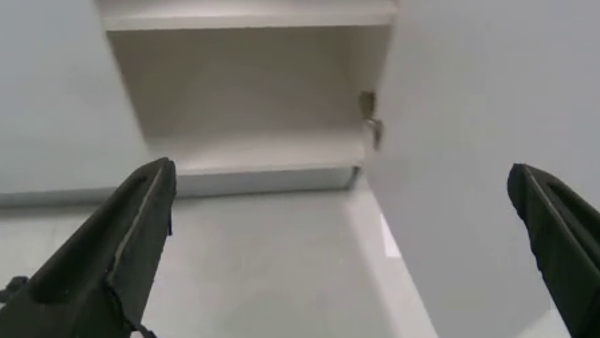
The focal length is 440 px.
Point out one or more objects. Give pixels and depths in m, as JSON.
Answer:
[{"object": "open shelf", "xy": [248, 12], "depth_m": 0.553}, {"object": "door", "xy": [529, 79], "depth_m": 0.350}]

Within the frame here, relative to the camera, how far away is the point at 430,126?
522mm

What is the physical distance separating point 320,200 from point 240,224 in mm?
162

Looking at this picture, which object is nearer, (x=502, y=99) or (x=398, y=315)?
(x=502, y=99)

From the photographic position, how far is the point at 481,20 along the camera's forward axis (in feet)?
1.310

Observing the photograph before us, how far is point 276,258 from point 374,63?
0.375 m

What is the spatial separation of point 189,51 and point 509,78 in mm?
711

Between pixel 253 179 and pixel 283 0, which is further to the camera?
pixel 253 179

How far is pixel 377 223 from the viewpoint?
0.828 metres

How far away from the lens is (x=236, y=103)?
0.844 meters

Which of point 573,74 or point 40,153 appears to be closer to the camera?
point 573,74

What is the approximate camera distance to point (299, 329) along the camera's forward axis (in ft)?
2.333

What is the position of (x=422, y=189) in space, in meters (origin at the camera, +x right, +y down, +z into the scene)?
(0.161, 0.028, 0.573)

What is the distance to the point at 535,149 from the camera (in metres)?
0.357

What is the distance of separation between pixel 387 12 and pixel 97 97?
0.404m

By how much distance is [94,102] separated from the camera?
24.13 inches

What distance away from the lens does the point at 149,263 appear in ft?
0.338

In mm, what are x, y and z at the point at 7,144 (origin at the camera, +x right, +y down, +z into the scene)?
(-437, -37, 663)
